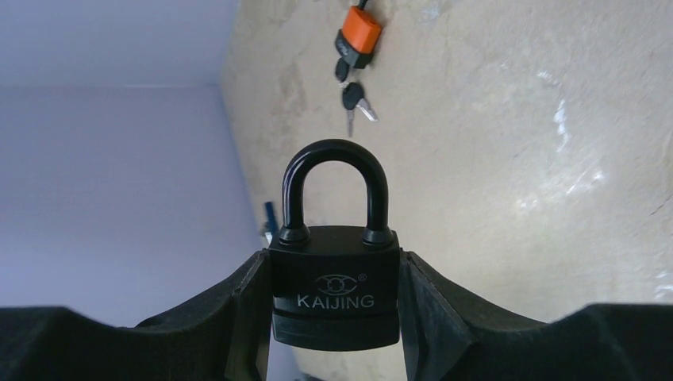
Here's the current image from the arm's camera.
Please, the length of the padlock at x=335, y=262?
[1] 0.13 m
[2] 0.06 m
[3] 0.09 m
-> 3
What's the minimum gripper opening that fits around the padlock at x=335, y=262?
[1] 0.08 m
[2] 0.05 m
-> 2
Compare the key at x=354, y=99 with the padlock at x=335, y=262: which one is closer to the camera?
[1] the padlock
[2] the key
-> 1
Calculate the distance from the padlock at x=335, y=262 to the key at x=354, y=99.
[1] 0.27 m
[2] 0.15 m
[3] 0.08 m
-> 1
